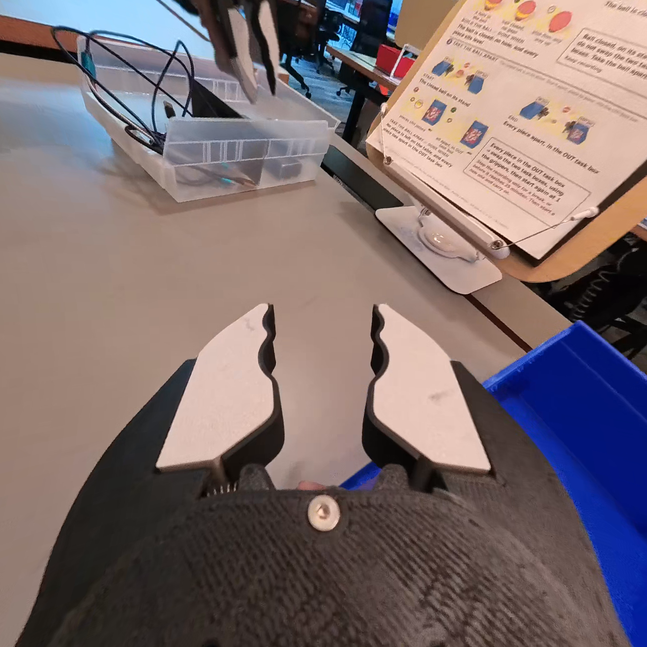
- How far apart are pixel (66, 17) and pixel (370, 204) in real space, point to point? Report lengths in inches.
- It comes to 26.6 inches.
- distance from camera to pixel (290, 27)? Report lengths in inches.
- Somewhere near 103.5 inches.
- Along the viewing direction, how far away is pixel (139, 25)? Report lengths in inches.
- Maybe 24.7 inches.
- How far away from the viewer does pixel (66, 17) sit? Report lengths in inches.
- Estimated at 20.3 inches.
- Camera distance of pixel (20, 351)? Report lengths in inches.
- Its depth is about 7.9 inches.
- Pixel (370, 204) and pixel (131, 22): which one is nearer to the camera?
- Pixel (370, 204) is the nearer one.
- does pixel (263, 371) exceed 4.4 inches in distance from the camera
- No
